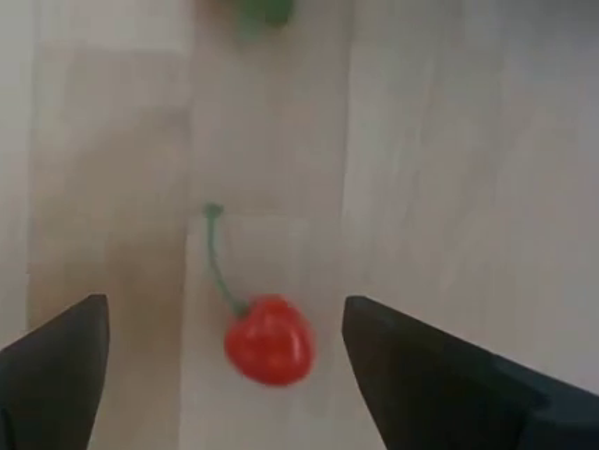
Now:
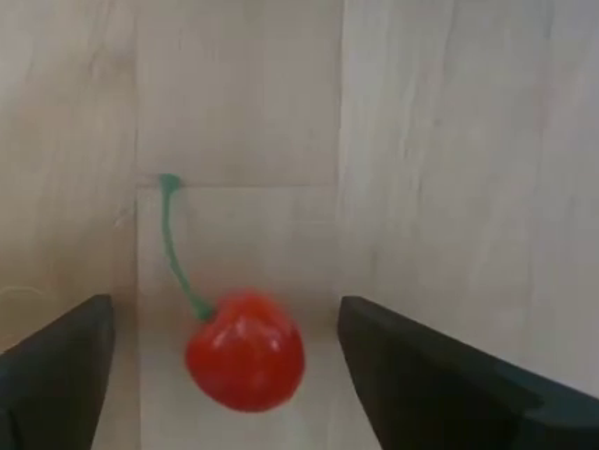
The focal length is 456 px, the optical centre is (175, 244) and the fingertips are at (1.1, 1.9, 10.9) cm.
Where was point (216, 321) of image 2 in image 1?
[248, 317]
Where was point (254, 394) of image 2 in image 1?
[277, 374]
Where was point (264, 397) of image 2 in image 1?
[285, 376]
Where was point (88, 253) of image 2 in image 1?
[147, 261]
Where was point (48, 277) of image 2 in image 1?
[115, 279]
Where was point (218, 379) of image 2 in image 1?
[249, 361]
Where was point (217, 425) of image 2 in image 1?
[246, 398]
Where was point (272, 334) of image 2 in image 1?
[292, 327]
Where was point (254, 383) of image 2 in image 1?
[277, 365]
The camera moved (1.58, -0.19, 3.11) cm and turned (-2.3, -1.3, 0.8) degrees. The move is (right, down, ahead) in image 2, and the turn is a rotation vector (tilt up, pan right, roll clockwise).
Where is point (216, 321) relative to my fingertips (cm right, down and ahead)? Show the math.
Match in image 1: (248, 317)
Lens distortion: small
Without the rotation = (248, 317) rotated by (2.3, 1.3, -0.8) degrees = (259, 297)
Shift in x = 259 - 216 = 43 px
Pixels from centre = 259 - 175 = 84 px
Depth = (focal length * move right - pixels from centre * move ahead) / shift = (456 * 1.58 - 84 * 3.11) / 43 = (720.48 - 261.24) / 43 = 459.24 / 43 = 10.7 cm
Right of the camera = (x - centre x) * depth / focal length = (216 - 175) * 10.7 / 456 = 1.0 cm
Down from the camera = (y - centre y) * depth / focal length = (321 - 244) * 10.7 / 456 = 1.8 cm
From the fingertips = (right, down, depth) - fingertips = (1.0, 1.8, 10.7) - (1.1, 1.9, 10.9) = (-0.1, -0.1, -0.2) cm
Would closing now pinch that exact spot? yes
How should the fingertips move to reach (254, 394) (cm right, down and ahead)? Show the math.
Match in image 1: (277, 374)
Lens distortion: small
Without the rotation = (277, 374) rotated by (2.3, 1.3, -0.8) degrees = (288, 354)
Shift in y = 354 - 394 = -40 px
Pixels from centre = 354 - 244 = 110 px
Depth = (focal length * move down - pixels from centre * move ahead) / shift = (456 * (-0.19) - 110 * 3.11) / (-40) = (-86.64 - 342.1) / (-40) = -428.74 / (-40) = 10.7 cm
Right of the camera = (x - centre x) * depth / focal length = (254 - 175) * 10.7 / 456 = 1.9 cm
Down from the camera = (y - centre y) * depth / focal length = (394 - 244) * 10.7 / 456 = 3.5 cm
From the fingertips = (right, down, depth) - fingertips = (1.9, 3.5, 10.7) - (1.1, 1.9, 10.9) = (0.8, 1.6, -0.2) cm
Would closing now pinch that exact spot? maybe
